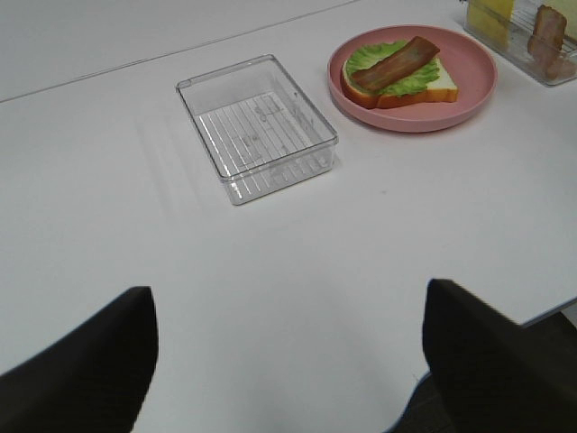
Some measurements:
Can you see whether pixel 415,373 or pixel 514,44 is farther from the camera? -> pixel 514,44
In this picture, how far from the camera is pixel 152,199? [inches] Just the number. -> 19.4
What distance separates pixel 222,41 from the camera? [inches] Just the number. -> 27.9
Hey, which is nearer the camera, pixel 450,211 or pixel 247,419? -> pixel 247,419
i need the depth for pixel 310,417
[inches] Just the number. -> 13.1
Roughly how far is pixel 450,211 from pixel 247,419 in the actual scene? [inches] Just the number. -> 10.7
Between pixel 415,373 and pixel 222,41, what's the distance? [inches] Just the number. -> 22.2
